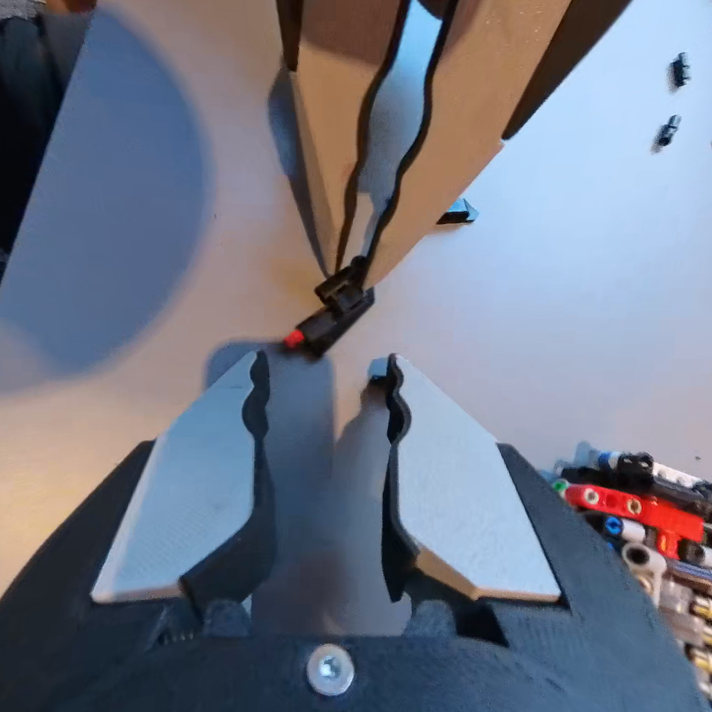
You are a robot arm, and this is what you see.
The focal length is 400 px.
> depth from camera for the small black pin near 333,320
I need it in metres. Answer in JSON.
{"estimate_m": 0.157}
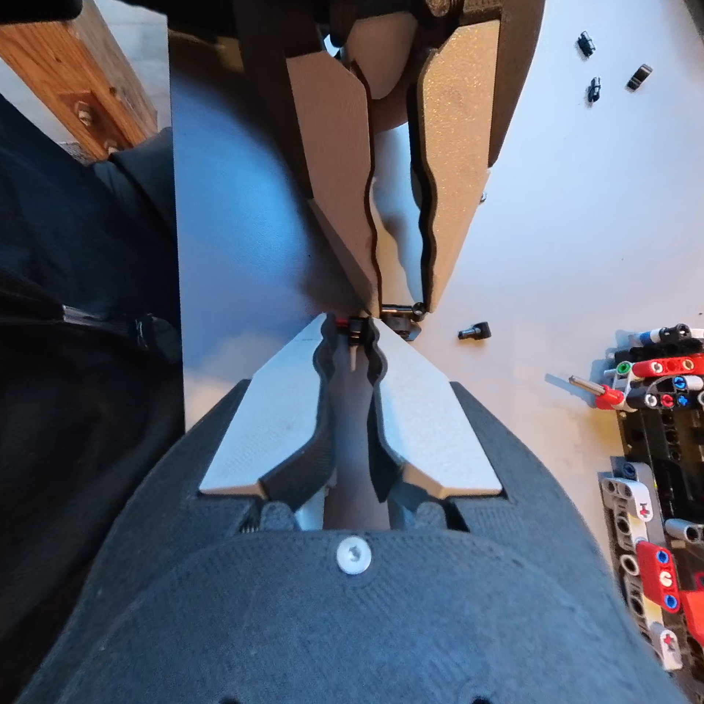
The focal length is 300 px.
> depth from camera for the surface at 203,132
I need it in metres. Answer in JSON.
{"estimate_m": 0.174}
